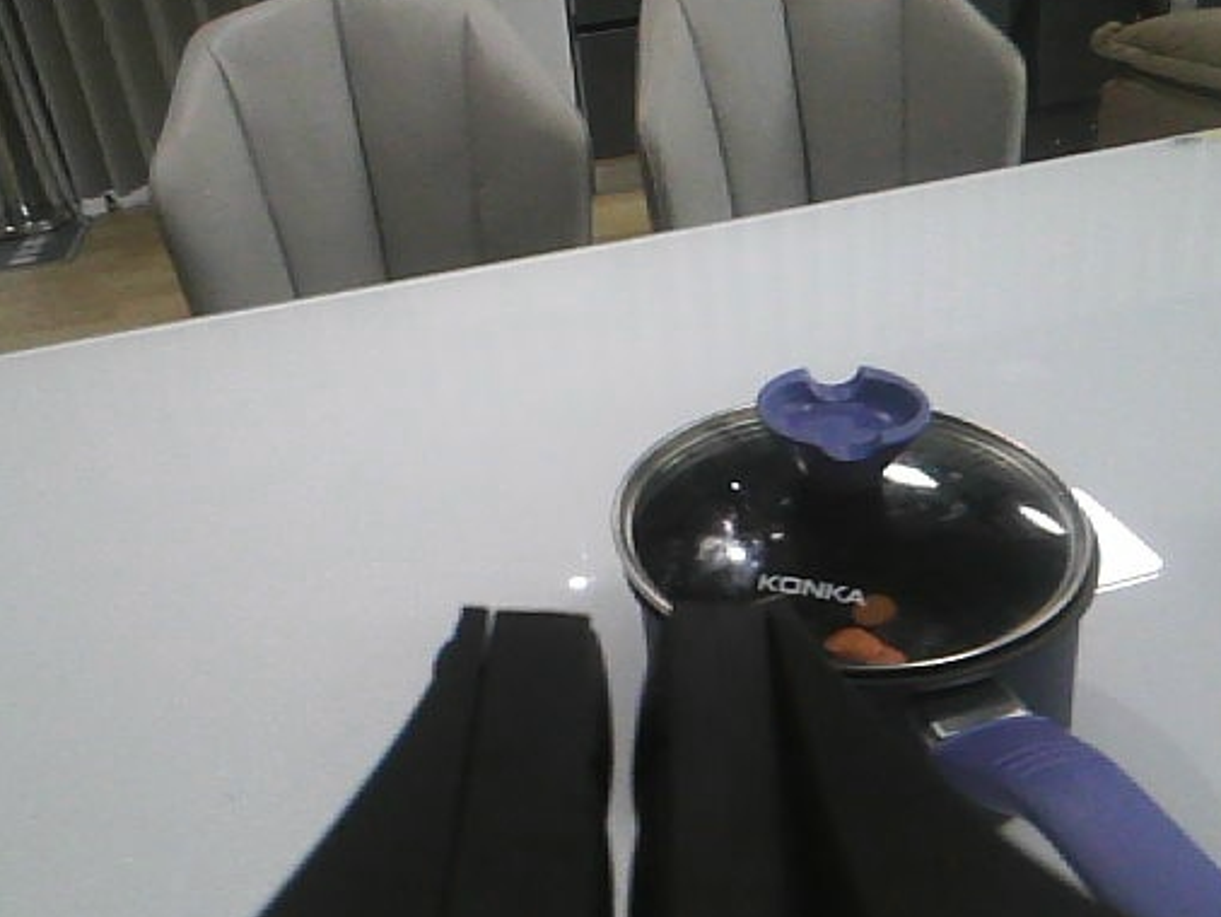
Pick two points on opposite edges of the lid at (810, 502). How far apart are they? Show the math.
True size ≈ 17.4 cm
Opposite edges: (645, 457), (1090, 578)
Apparent size = √((1090 - 645)² + (578 - 457)²) = 461 px
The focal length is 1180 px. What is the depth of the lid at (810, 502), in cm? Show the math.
Depth = focal length × true size / apparent size = 1180 × 17.4 / 461 = 44.5 cm
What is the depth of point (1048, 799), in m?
0.316
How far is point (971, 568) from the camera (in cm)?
40.0
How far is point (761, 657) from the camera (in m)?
0.105
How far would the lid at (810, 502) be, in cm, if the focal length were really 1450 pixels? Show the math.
Depth = focal length × true size / apparent size = 1450 × 17.4 / 461 = 54.7 cm
